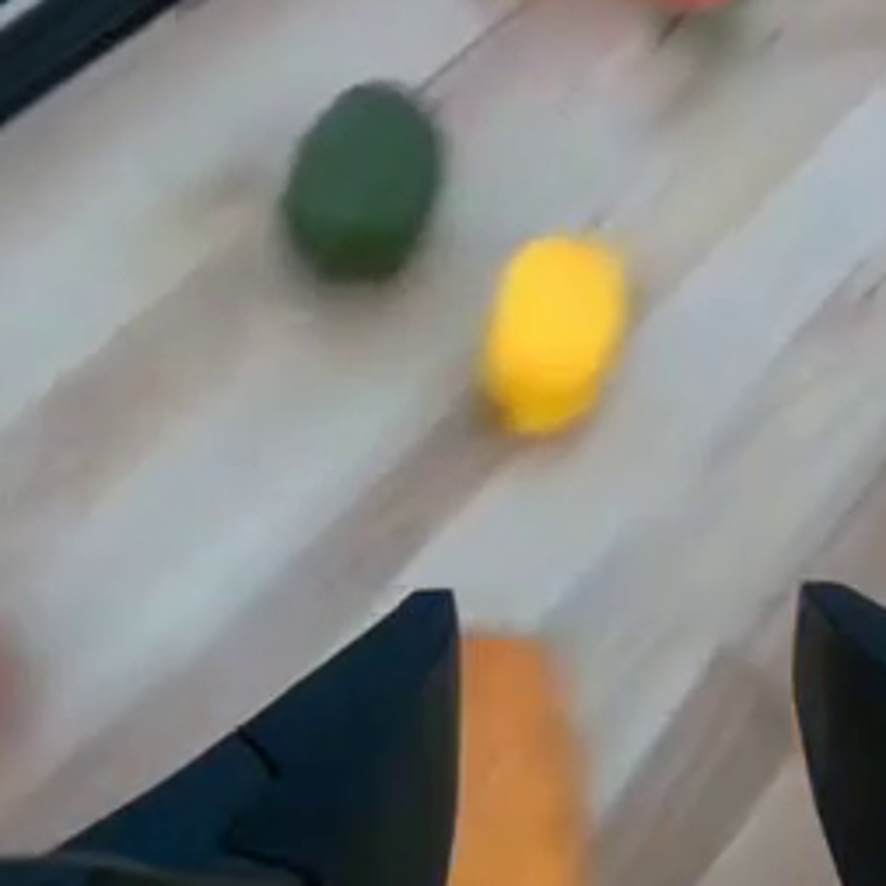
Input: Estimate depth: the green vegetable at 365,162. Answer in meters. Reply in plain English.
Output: Looking through the camera, the green vegetable at 365,162 is about 0.379 meters away.
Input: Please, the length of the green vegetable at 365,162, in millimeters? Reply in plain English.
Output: Taking its longest dimension, the green vegetable at 365,162 measures about 69 millimeters.
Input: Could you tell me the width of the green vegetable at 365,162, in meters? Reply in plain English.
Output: The real width of the green vegetable at 365,162 is roughly 0.049 meters.
